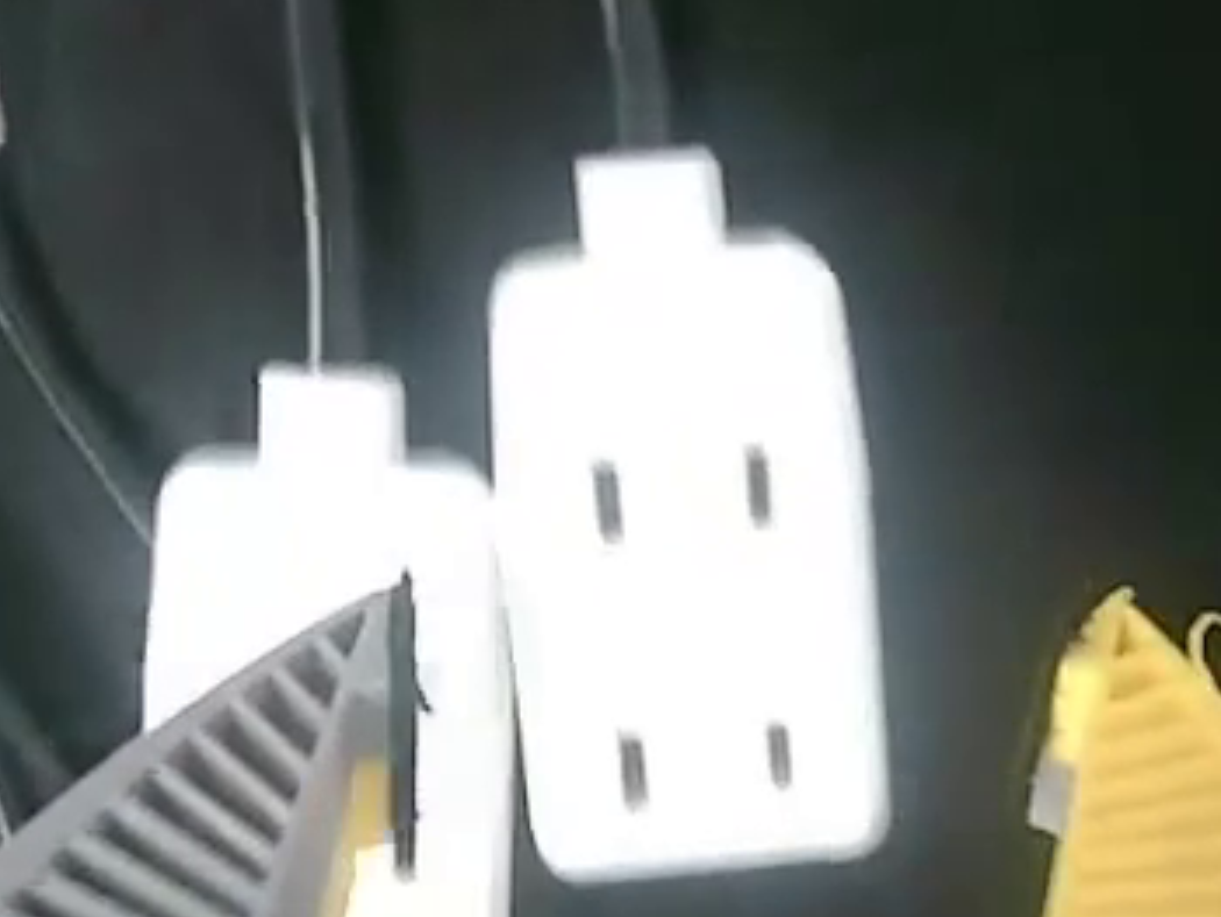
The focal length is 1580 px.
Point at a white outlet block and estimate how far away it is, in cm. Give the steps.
Pixel: (682, 465)
Endpoints: (658, 156), (709, 869)
Size in the image = √((709 − 658)² + (869 − 156)²) = 715 px
Real size ≈ 5.6 cm
Depth = focal length × real size / size in the image = 1580 × 5.6 / 715 = 12.4 cm
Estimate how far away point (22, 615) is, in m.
0.147
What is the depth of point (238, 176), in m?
0.139
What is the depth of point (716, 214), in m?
0.124
